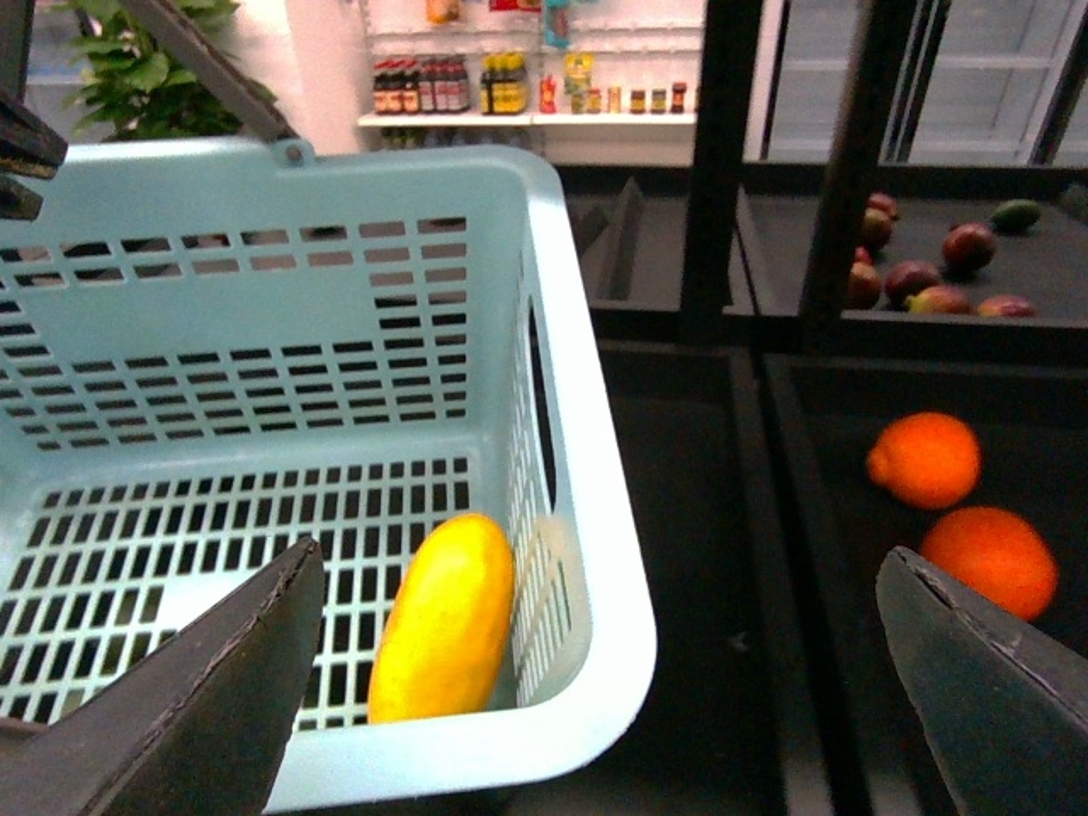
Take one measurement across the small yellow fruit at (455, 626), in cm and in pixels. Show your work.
Physical span ≈ 5.1 cm
Endpoints: (393, 609), (505, 641)
Span in pixels = √((505 - 393)² + (641 - 609)²) = 116 px
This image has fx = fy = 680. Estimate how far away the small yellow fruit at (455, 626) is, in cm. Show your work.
Distance = focal length · physical span / span in pixels = 680 · 5.1 / 116 = 29.9 cm
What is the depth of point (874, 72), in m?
0.614
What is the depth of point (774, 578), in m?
0.493
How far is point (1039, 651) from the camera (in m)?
0.076
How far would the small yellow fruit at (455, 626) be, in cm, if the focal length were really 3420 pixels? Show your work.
Distance = focal length · physical span / span in pixels = 3420 · 5.1 / 116 = 150.4 cm
